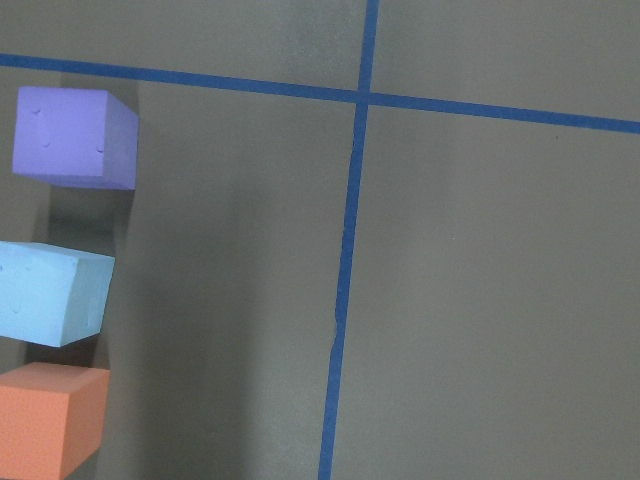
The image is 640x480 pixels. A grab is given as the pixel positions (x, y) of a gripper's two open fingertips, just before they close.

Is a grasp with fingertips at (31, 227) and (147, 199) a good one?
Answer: No

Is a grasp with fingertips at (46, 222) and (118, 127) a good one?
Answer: No

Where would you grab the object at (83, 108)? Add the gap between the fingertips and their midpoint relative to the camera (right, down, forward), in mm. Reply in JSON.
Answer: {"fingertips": [[78, 198], [94, 87]], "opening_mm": 84, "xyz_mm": [-174, -71, 342]}

